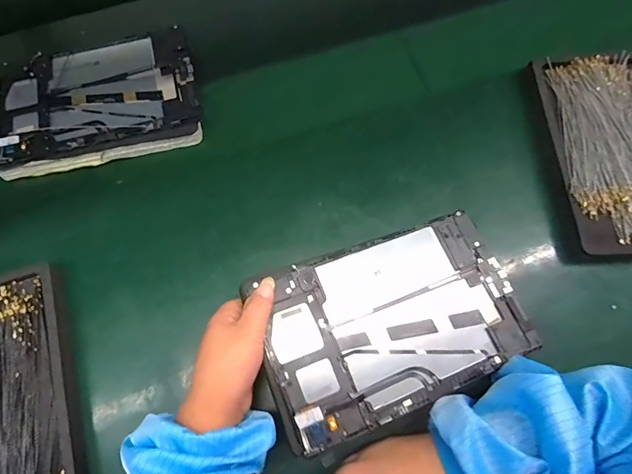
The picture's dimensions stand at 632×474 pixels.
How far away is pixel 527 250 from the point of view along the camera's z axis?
1.367 ft

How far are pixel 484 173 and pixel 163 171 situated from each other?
376 millimetres

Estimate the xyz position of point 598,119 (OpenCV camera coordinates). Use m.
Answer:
(0.316, -0.131, 0.442)

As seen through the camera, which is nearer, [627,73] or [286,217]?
[286,217]

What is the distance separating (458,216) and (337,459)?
10.07 inches

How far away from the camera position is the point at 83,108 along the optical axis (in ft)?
1.44

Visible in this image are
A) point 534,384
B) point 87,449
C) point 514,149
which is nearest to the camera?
point 534,384

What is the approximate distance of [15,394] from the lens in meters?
0.34

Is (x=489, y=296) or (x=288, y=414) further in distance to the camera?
(x=489, y=296)

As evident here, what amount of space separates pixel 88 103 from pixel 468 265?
47.2cm

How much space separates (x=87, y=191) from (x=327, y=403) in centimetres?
35.9

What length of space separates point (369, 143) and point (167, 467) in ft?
1.24

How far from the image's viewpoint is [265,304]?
317mm

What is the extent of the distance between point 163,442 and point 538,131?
1.592 ft

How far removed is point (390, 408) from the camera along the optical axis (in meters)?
0.32

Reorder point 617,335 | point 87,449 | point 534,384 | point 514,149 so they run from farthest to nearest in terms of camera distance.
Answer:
point 514,149 → point 617,335 → point 87,449 → point 534,384

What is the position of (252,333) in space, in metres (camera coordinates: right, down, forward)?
(-0.054, 0.082, 0.310)

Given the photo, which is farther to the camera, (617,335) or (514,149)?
(514,149)

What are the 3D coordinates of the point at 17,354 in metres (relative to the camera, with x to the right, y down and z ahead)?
(-0.297, 0.117, 0.348)

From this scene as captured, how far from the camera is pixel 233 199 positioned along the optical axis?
433mm

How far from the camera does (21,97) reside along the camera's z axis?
44.0 cm

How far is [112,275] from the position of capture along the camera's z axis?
1.271 ft

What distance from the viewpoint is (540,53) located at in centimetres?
70.5
